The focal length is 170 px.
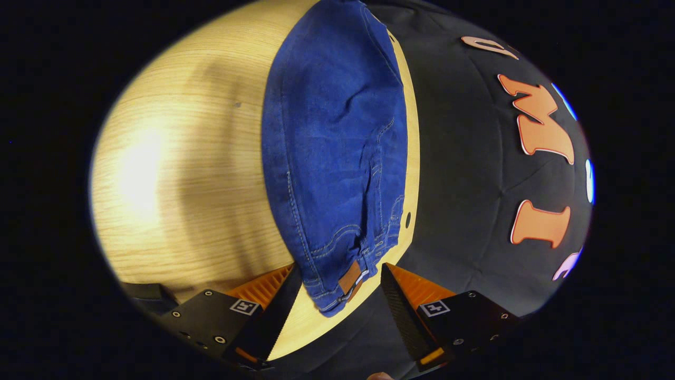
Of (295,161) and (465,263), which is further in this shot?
(465,263)

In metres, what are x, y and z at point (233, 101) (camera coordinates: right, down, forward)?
(-0.064, -0.064, 0.073)

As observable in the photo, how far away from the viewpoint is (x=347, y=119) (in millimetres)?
152

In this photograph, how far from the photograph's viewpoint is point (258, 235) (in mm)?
104

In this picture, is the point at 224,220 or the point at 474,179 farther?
the point at 474,179

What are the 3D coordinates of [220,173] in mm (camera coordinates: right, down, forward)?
(-67, -13, 79)

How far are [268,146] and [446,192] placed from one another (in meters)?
0.513

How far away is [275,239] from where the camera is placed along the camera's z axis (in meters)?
0.114

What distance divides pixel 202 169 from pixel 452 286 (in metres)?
0.702

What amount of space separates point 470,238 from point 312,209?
0.522 meters

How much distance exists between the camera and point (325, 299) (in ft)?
0.501

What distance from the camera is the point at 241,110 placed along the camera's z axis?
79 mm

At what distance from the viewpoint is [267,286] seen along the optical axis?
8.8cm

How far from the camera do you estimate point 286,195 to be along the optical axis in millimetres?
113

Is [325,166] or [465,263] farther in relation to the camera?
[465,263]

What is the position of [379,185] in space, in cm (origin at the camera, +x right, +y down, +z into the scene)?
(5.4, -1.3, 21.9)

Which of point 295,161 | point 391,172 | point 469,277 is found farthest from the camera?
point 469,277

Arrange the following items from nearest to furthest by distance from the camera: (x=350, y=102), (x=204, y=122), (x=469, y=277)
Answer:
(x=204, y=122) < (x=350, y=102) < (x=469, y=277)

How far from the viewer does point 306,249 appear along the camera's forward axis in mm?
130

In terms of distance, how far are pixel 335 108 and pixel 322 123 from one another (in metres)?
0.026

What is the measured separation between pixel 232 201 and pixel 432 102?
0.609 meters

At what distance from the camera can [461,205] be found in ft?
1.356
